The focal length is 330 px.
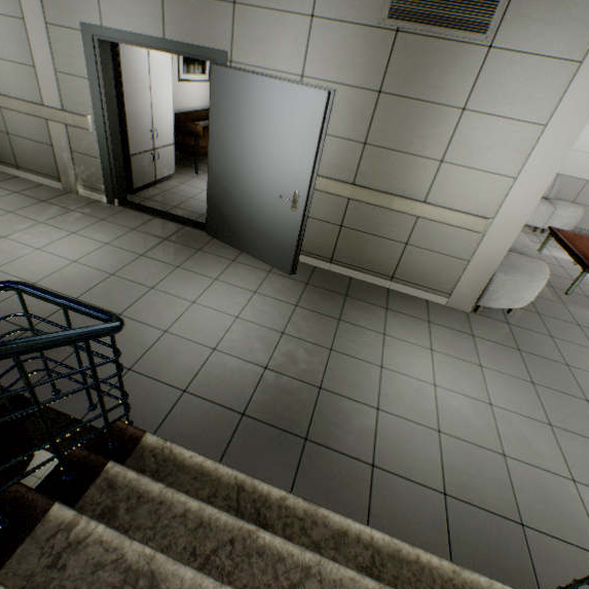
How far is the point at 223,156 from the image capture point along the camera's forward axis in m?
3.89

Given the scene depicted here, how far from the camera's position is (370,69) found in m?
3.21

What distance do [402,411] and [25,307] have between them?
2809 mm

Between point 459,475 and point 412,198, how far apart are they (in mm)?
2689

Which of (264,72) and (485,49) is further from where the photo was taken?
(264,72)

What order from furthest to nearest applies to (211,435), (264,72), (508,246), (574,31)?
(508,246) → (264,72) → (574,31) → (211,435)

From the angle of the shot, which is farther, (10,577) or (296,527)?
(296,527)

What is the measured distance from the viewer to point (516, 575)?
6.64 feet

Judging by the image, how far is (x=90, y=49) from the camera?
3777 millimetres

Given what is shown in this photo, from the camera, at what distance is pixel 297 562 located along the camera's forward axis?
1.56m

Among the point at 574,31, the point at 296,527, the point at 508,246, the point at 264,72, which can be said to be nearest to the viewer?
the point at 296,527

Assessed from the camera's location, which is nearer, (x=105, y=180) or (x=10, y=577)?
(x=10, y=577)

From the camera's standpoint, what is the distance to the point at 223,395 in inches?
103

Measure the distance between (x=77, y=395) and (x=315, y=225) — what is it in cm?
309

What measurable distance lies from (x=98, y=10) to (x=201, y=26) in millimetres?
1299

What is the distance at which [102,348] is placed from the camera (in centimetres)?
273

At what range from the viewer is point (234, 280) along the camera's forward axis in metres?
3.89

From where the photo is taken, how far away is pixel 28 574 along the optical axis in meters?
1.21

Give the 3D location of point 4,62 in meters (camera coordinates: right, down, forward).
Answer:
(-3.87, -3.10, 4.16)

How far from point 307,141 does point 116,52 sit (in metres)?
3.10

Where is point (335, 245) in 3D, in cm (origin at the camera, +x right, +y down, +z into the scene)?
(52, -65, 429)

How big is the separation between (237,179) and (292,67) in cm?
129

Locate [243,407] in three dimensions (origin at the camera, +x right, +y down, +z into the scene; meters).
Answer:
(-0.40, 0.87, 2.55)
